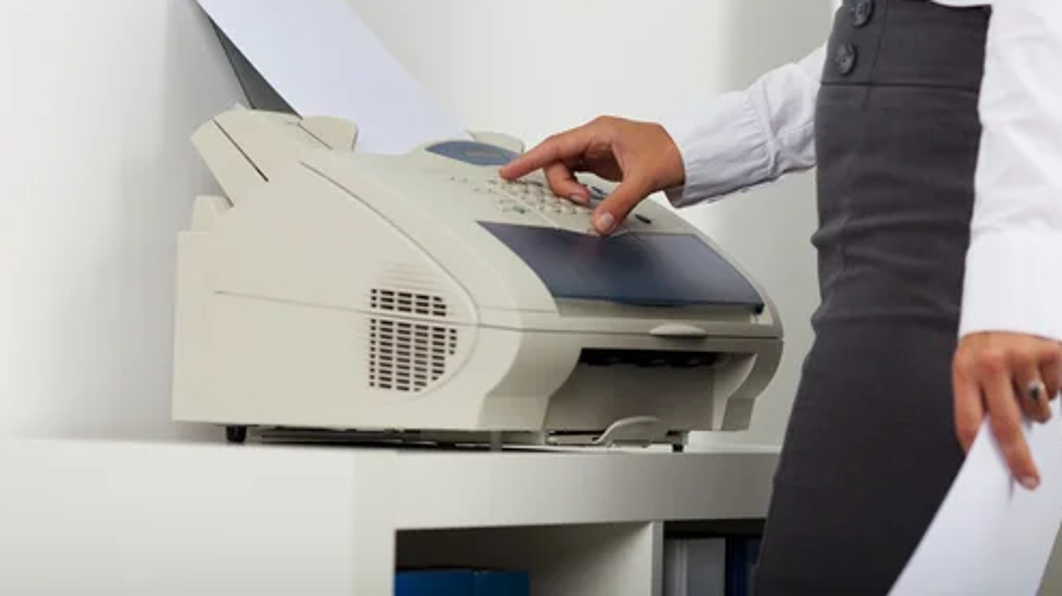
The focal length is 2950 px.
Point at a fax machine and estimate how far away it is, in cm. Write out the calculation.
Pixel: (447, 299)
Edge pixels: (181, 256), (777, 354)
Apparent size = √((777 − 181)² + (354 − 256)²) = 604 px
Physical size ≈ 49.7 cm
Depth = focal length × physical size ÷ apparent size = 2950 × 49.7 ÷ 604 = 242.7 cm
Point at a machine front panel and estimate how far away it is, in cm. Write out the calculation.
Pixel: (627, 266)
Edge pixels: (481, 226), (762, 299)
Apparent size = √((762 − 481)² + (299 − 226)²) = 290 px
Physical size ≈ 24.2 cm
Depth = focal length × physical size ÷ apparent size = 2950 × 24.2 ÷ 290 = 246.2 cm
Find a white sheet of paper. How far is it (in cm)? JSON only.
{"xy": [320, 56], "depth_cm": 273.2}
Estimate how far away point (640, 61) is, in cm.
318.5
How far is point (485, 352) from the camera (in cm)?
232.9
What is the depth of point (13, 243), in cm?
265.0
